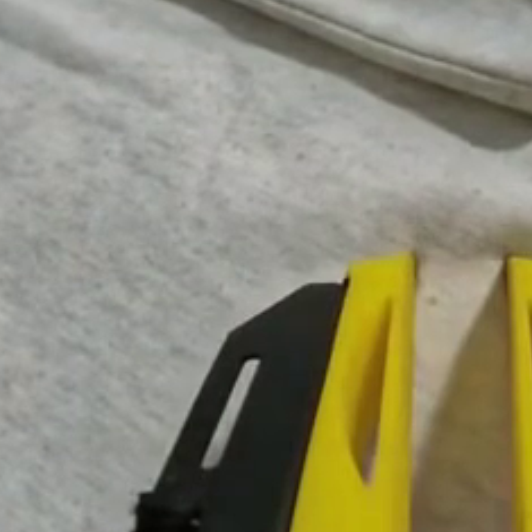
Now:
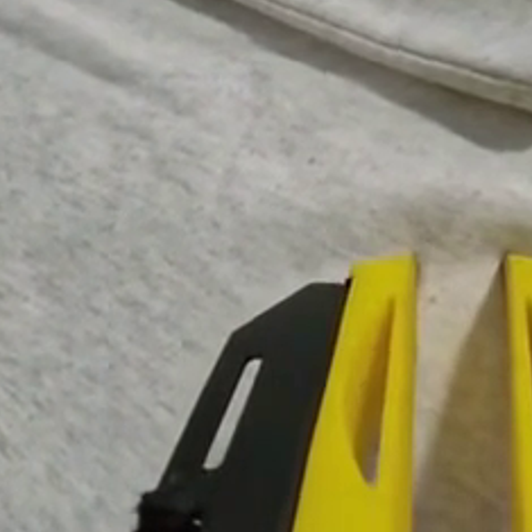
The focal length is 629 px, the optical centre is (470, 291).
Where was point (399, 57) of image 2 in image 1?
[389, 53]
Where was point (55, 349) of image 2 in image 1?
[27, 357]
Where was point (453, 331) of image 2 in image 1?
[454, 331]
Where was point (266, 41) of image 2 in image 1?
[244, 33]
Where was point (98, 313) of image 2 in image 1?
[74, 318]
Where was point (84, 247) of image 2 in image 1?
[55, 247]
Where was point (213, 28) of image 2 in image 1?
[187, 17]
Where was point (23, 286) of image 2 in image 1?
out of view
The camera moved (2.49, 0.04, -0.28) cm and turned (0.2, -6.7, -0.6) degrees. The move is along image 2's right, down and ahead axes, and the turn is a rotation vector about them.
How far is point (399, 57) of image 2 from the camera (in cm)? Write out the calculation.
In image 1: (389, 53)
Lens distortion: too large to triangulate
Estimated depth ≈ 23.6 cm
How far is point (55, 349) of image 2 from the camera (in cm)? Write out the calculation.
In image 1: (27, 357)
Lens distortion: too large to triangulate
Estimated depth ≈ 21.0 cm
